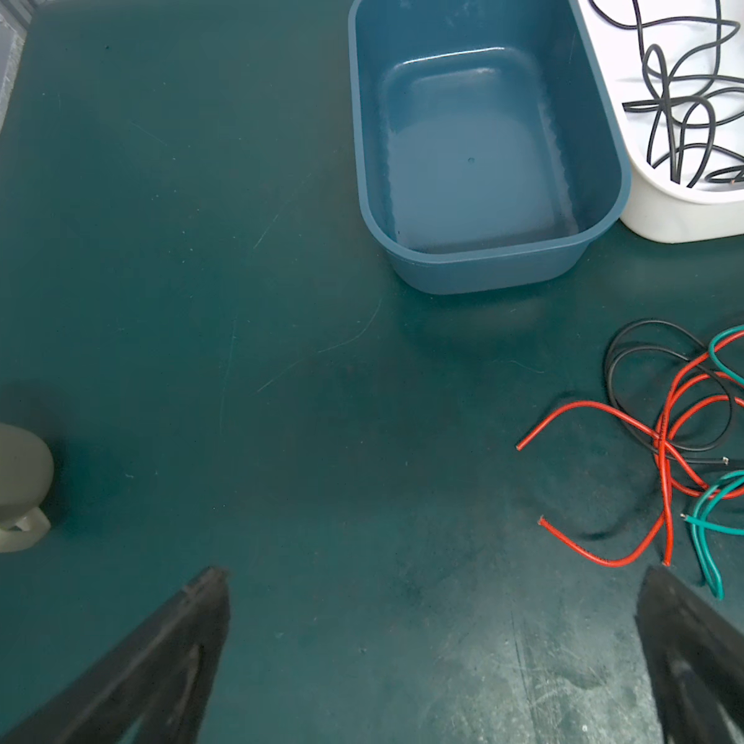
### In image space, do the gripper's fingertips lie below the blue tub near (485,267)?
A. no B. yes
B.

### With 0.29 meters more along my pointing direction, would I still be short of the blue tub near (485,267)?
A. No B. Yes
A.

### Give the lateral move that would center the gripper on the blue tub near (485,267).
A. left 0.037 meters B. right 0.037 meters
B.

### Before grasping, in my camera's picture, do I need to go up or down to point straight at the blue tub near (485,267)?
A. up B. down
A.

